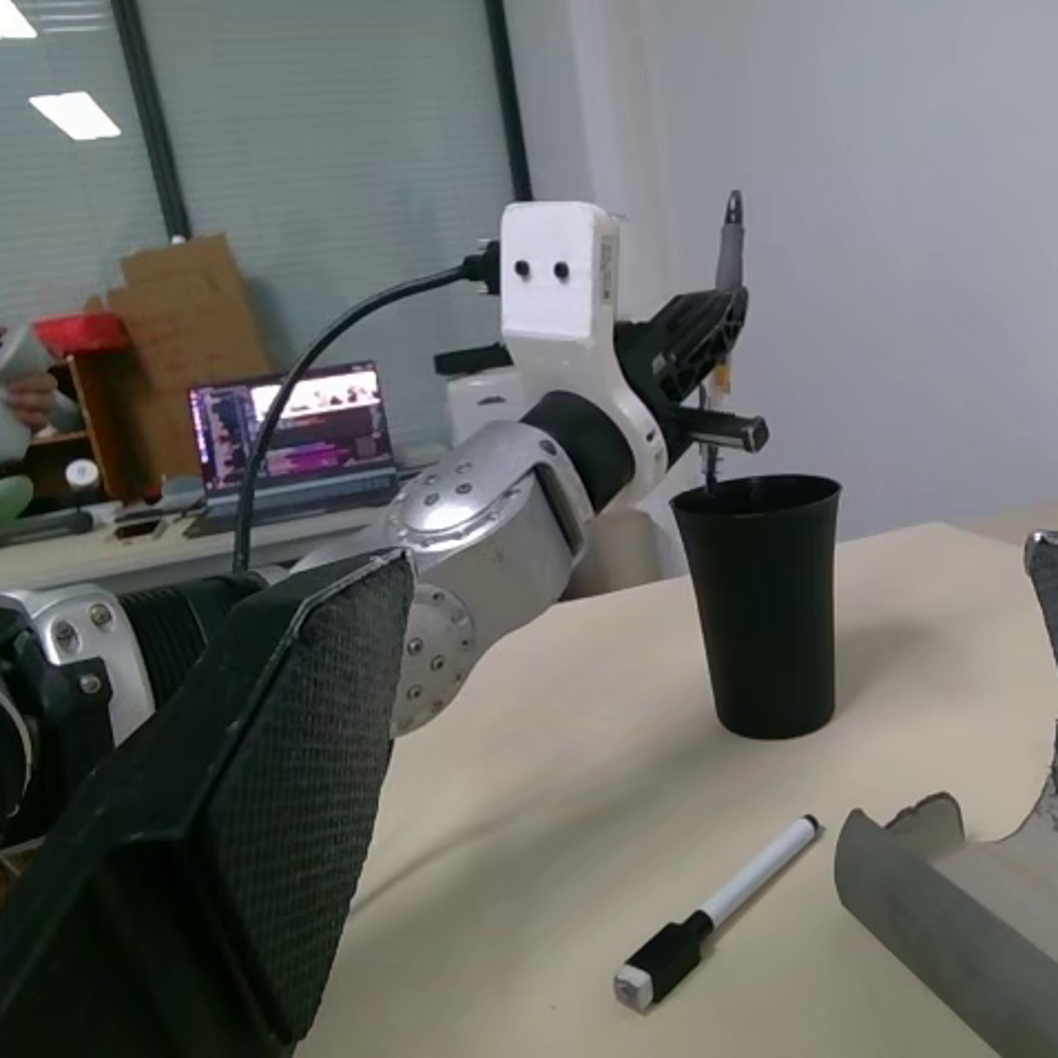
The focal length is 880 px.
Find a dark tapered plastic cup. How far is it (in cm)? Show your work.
Pixel: (764, 676)
Edge pixels: (698, 607), (833, 607)
Size in pixels = 833 - 698 = 135 px
Actual size ~ 6.6 cm
Distance = focal length * actual size / size in pixels = 880 * 6.6 / 135 = 43.0 cm
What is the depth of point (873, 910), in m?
0.28
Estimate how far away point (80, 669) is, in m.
0.23
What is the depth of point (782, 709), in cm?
41.7
